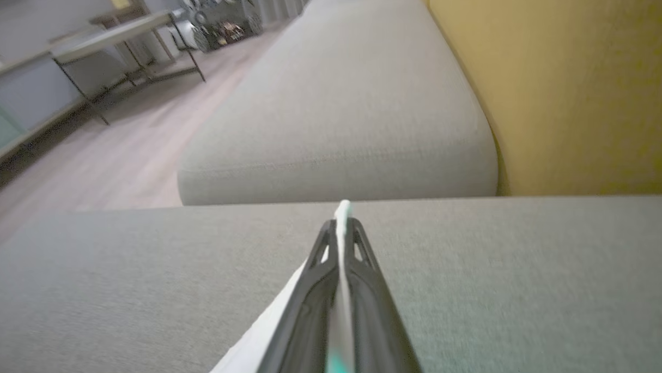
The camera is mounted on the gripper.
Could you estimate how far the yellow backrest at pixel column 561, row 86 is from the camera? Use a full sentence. Seen from the camera, the yellow backrest at pixel column 561, row 86 lies at a depth of 28.5 centimeters.
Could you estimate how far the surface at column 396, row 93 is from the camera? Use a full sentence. Seen from the camera, the surface at column 396, row 93 lies at a depth of 46.2 centimeters.
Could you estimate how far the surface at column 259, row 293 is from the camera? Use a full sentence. Seen from the camera, the surface at column 259, row 293 lies at a depth of 20.8 centimeters.
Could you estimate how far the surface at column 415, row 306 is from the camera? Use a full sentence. Seen from the camera, the surface at column 415, row 306 lies at a depth of 17.4 centimeters.
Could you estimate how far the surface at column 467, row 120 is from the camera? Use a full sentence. Seen from the camera, the surface at column 467, row 120 lies at a depth of 40.2 centimeters.
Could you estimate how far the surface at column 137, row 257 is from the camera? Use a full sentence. Seen from the camera, the surface at column 137, row 257 lies at a depth of 27.8 centimeters.
